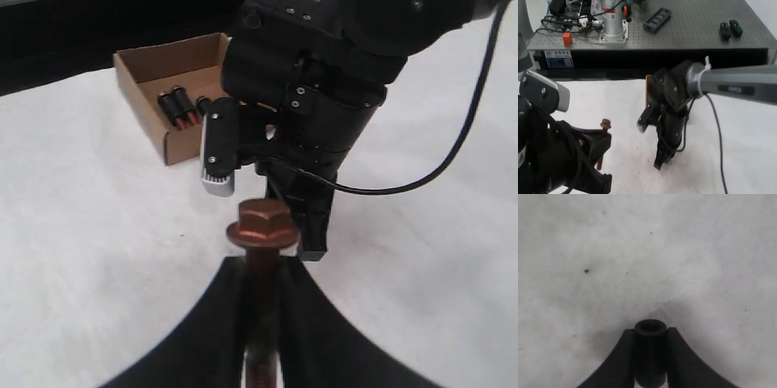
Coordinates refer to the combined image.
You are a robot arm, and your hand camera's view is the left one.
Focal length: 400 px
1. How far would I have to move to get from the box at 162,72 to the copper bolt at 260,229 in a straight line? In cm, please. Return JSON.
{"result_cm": 48.2}
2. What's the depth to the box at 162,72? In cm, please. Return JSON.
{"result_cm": 54.2}
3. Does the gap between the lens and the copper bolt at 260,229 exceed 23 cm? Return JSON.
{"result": false}
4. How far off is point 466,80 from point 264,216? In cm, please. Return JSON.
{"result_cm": 66.2}
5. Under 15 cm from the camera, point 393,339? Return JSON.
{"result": false}
